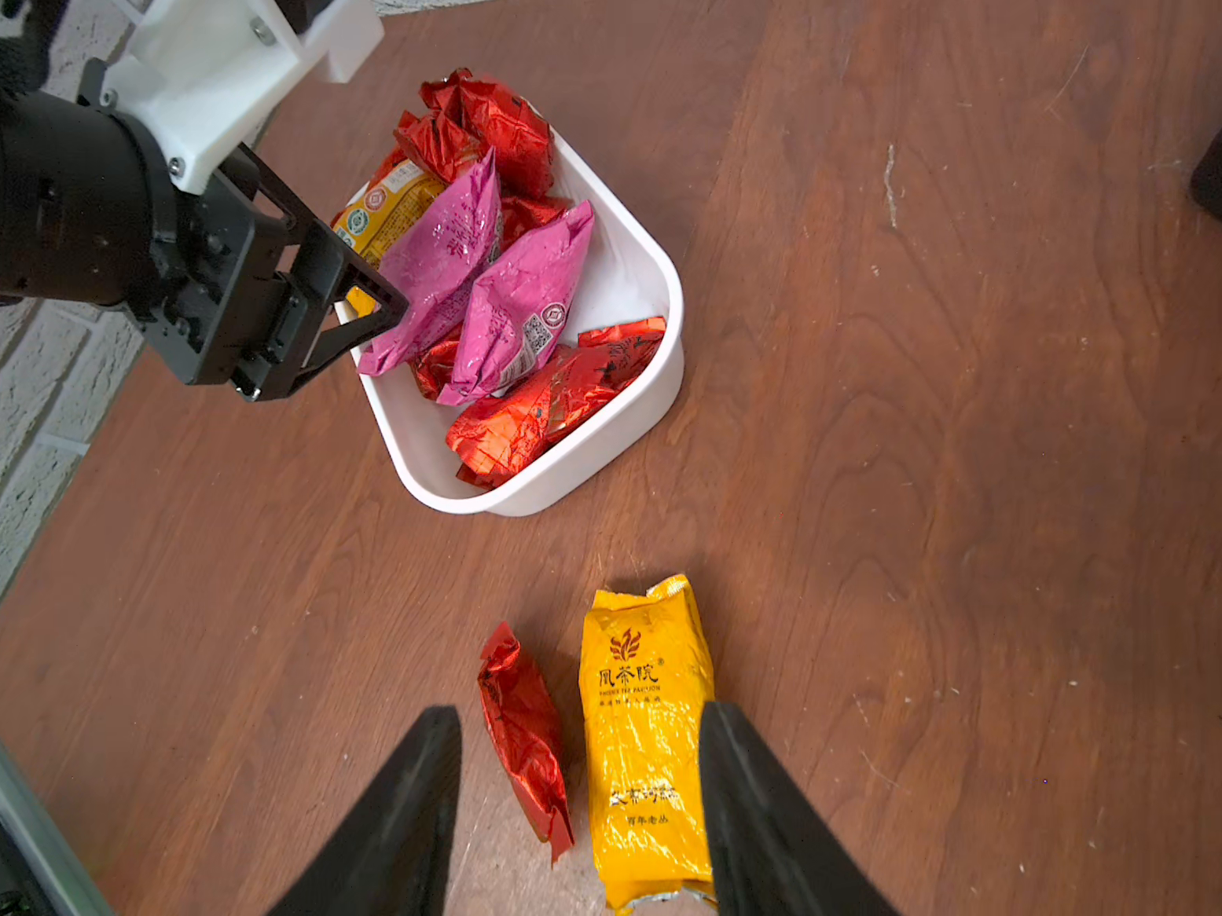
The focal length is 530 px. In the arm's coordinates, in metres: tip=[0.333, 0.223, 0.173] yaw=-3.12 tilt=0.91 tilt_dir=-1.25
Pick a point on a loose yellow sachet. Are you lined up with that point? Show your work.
Loose yellow sachet: at (642, 730)
Where the gripper would land if it went straight down: (717, 701)
Offset right in the picture ≈ -0.025 m
Offset up in the picture ≈ -0.009 m
Picture right, in the arm's axes = (cos(yaw), sin(yaw)) = (cos(-3.12), sin(-3.12)) = (-1.000, -0.022)
Picture up, in the arm's axes = (-sin(yaw), cos(yaw)) = (0.022, -1.000)
Move = offset right × picture right + offset up × picture up = -0.025 × (-1.000, -0.022) + (-0.009) × (0.022, -1.000) = (0.025, 0.010) m
Target = tip + move = (0.333, 0.223) + (0.025, 0.010) = (0.358, 0.233) m
Distance to move = √(0.025² + 0.010²) = 0.027 m
Lined up (within 0.02 m)? 0.027 ≥ 0.02, so no
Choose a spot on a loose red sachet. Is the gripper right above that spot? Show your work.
Loose red sachet: at (526, 741)
Where the gripper would land if it went straight down: (717, 701)
Offset right in the picture ≈ -0.070 m
Offset up in the picture ≈ -0.013 m
Picture right, in the arm's axes = (cos(yaw), sin(yaw)) = (cos(-3.12), sin(-3.12)) = (-1.000, -0.022)
Picture up, in the arm's axes = (-sin(yaw), cos(yaw)) = (0.022, -1.000)
Move = offset right × picture right + offset up × picture up = -0.070 × (-1.000, -0.022) + (-0.013) × (0.022, -1.000) = (0.070, 0.015) m
Target = tip + move = (0.333, 0.223) + (0.070, 0.015) = (0.403, 0.238) m
Distance to move = √(0.070² + 0.015²) = 0.072 m
Lined up (within 0.02 m)? 0.072 ≥ 0.02, so no
